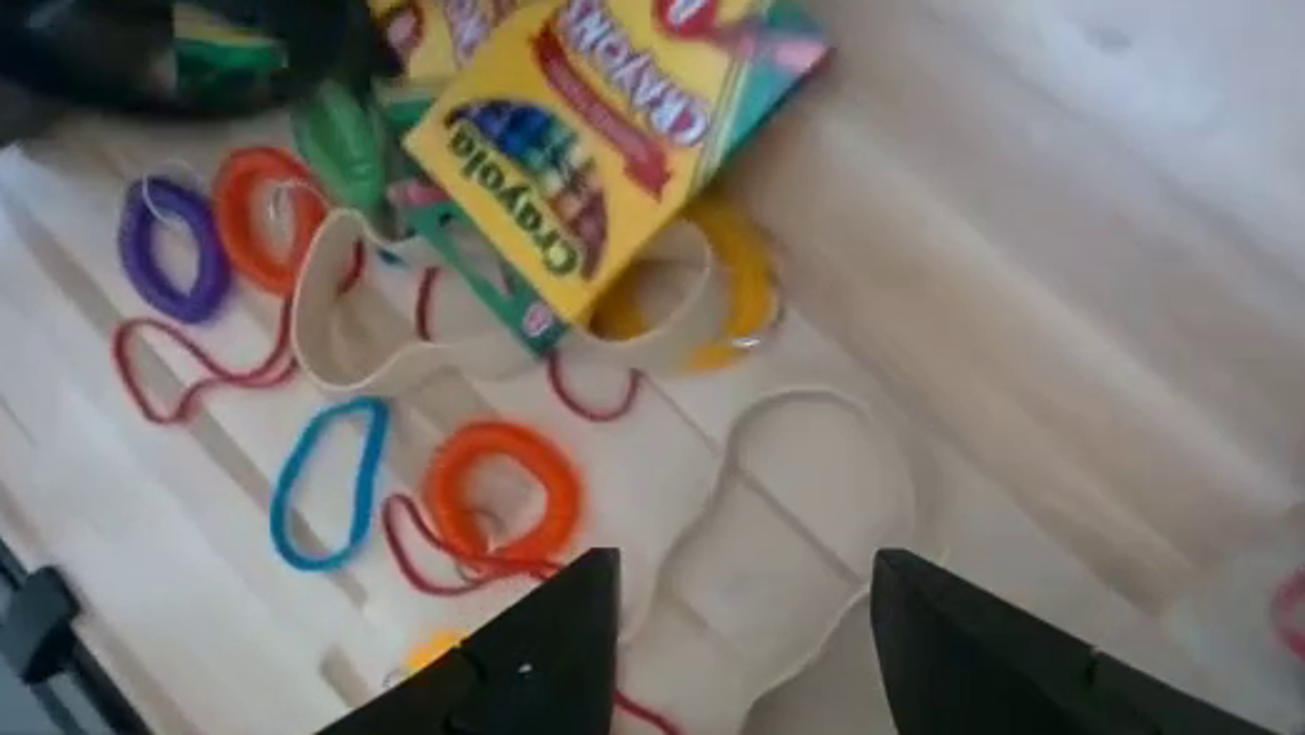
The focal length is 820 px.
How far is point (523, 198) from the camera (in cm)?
21.5
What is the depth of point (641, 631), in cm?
25.2
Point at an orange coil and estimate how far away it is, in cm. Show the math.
Pixel: (488, 438)
Opposite edges: (492, 558), (514, 422)
Apparent size = sqrt((514 - 492)^2 + (558 - 422)^2) = 138 px
Physical size: about 4.7 cm
Distance from the camera = focal length * physical size / apparent size = 820 * 4.7 / 138 = 27.9 cm
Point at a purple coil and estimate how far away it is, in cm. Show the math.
Pixel: (188, 308)
Opposite edges: (148, 179), (195, 324)
Apparent size = sqrt((195 - 148)^2 + (324 - 179)^2) = 152 px
Physical size: about 5.7 cm
Distance from the camera = focal length * physical size / apparent size = 820 * 5.7 / 152 = 30.8 cm
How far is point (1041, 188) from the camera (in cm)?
19.5
